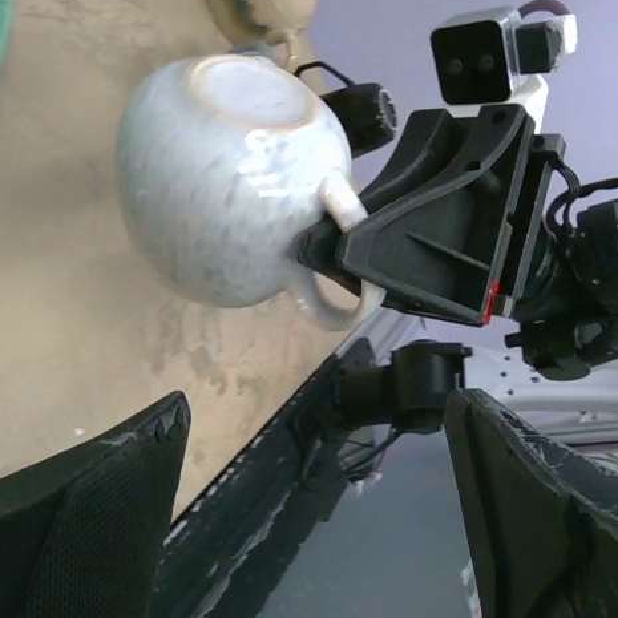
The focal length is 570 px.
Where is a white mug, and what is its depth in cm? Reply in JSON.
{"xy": [231, 140], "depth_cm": 19.7}
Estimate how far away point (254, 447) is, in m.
0.50
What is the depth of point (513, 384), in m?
0.55
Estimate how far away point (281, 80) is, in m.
0.23
